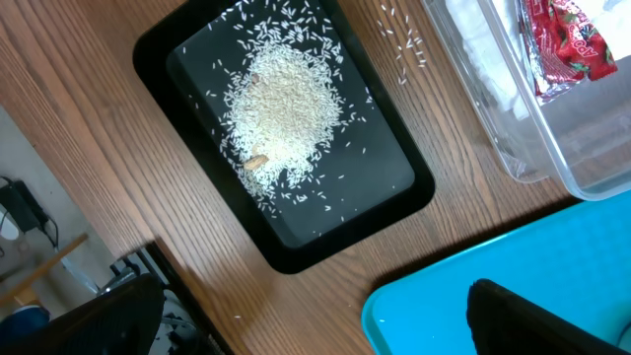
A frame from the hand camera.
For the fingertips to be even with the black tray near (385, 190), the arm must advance 235mm.
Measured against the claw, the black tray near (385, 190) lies right.
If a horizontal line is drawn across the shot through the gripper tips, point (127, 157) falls above it.
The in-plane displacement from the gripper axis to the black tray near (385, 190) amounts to 73mm right and 92mm down.
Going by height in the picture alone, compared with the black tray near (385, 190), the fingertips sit lower.
